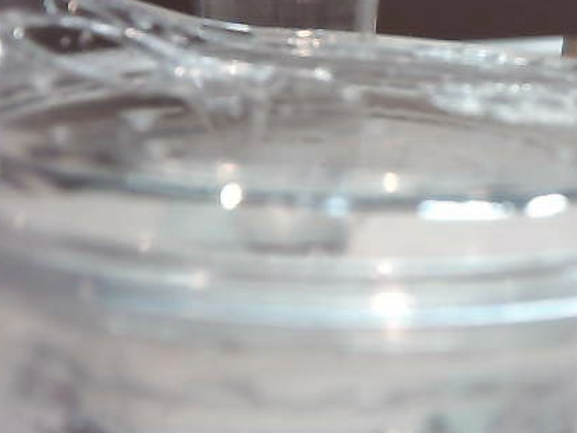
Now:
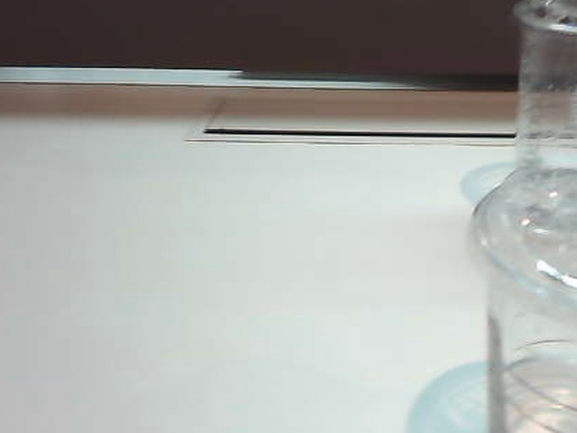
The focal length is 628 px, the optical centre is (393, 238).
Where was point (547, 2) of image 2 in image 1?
out of view
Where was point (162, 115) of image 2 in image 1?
out of view
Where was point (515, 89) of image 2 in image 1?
hidden
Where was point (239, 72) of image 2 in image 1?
out of view
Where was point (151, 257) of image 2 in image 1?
out of view
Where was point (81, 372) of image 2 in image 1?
out of view
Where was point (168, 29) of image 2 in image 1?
out of view
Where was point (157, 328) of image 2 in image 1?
out of view
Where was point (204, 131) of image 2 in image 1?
out of view
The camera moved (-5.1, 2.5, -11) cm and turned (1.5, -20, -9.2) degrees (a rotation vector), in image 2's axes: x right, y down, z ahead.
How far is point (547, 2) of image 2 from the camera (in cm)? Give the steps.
In image 1: out of view, so can't triangulate
Depth by eye ≈ 39.8 cm
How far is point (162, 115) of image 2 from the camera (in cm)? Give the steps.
In image 1: out of view, so can't triangulate
Depth by eye ≈ 62.9 cm
